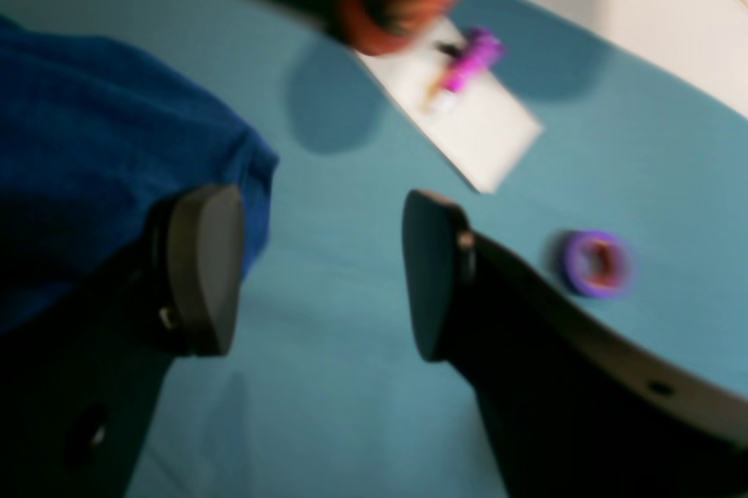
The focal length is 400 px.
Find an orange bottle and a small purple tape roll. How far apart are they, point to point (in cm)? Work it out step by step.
Orange bottle: at (391, 8), depth: about 23.3 cm
Small purple tape roll: at (596, 269), depth: about 29.8 cm
Difference across the image: about 23.1 cm
Depth difference = 29.8 - 23.3 = 6.5 cm
Distance = sqrt(difference across the image^2 + depth difference^2) = sqrt(23.1^2 + 6.5^2) = 24.0 cm
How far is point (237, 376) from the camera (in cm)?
23.5
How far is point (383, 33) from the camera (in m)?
0.256
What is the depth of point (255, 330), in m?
0.241
